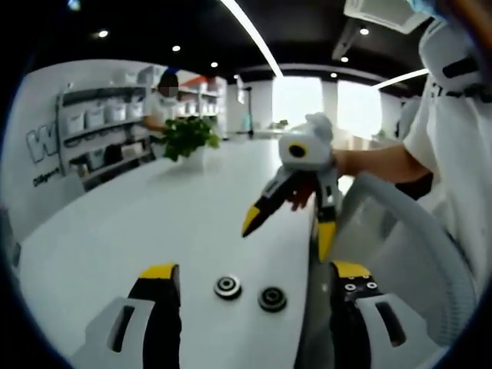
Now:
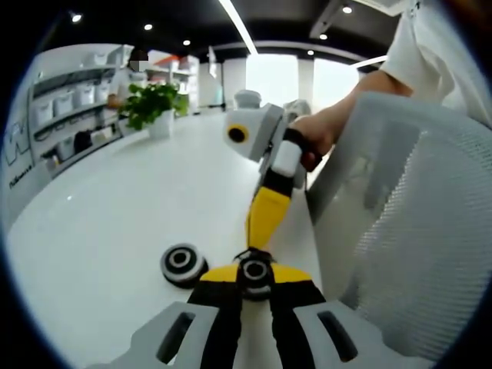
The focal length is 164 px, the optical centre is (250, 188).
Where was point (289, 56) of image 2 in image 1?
[313, 79]
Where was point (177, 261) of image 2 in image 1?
[225, 285]
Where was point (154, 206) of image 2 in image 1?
[202, 244]
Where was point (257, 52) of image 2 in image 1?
[283, 75]
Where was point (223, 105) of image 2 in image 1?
[250, 132]
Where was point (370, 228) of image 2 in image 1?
hidden
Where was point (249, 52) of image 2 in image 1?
[275, 75]
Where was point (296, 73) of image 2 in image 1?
[320, 96]
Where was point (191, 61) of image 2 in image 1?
[218, 82]
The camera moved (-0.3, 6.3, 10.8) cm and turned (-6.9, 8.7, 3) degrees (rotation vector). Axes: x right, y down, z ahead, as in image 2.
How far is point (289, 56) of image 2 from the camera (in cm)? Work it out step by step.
In image 1: (313, 79)
Lens distortion: too large to triangulate
Depth by eye ~ 362.0 cm
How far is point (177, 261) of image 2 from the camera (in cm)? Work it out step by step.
In image 1: (225, 285)
Lens distortion: too large to triangulate
Depth by eye ~ 12.3 cm
